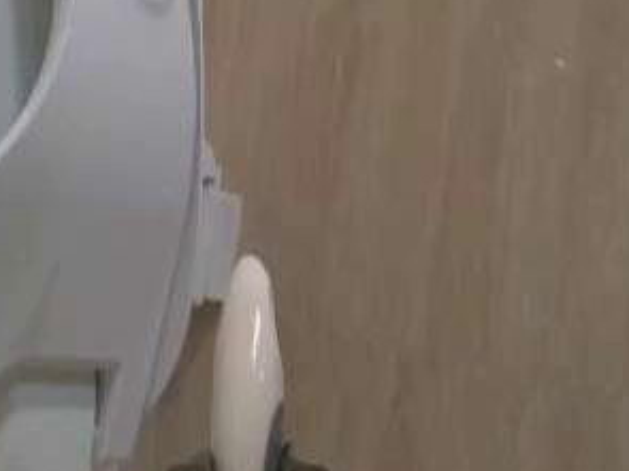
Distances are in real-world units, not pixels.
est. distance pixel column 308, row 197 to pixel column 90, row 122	428mm
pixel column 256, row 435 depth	179mm
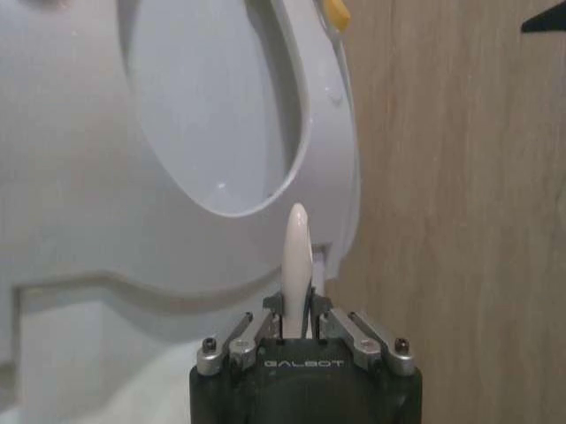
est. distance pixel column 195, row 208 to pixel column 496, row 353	588mm
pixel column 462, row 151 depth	584mm
